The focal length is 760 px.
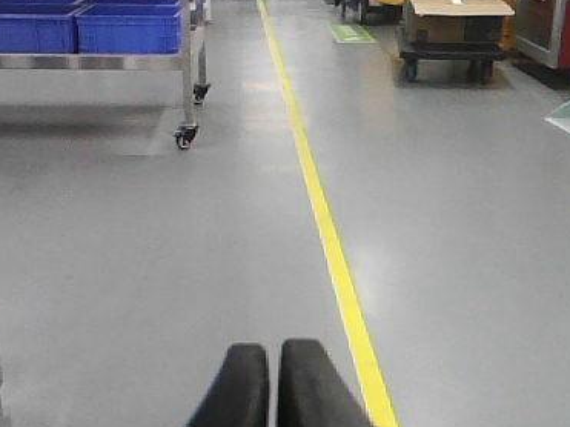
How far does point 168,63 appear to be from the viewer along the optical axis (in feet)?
10.199

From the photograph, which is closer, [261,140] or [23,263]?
[23,263]

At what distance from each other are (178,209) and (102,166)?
0.556 meters

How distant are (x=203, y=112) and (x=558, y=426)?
252.3cm

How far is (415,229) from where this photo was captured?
2.394m

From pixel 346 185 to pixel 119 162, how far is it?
93.9cm

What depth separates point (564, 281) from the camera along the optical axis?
2.177 metres

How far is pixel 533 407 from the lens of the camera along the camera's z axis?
1569 mm

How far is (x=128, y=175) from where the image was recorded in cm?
292.5

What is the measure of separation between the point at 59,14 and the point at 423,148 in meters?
1.619

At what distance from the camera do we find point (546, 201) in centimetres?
272.4

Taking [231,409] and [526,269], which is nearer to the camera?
[231,409]

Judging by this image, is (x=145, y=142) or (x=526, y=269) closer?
(x=526, y=269)

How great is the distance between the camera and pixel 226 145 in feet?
10.759

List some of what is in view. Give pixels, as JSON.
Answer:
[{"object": "wheeled silver shelf", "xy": [189, 6]}, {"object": "cardboard box", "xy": [457, 22]}]

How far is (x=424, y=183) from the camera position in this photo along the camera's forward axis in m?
2.830

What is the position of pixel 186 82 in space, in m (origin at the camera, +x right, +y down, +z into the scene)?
(-0.410, -0.550, 3.179)

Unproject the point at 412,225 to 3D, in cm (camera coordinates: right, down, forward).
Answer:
(40.4, 3.6, 241.6)
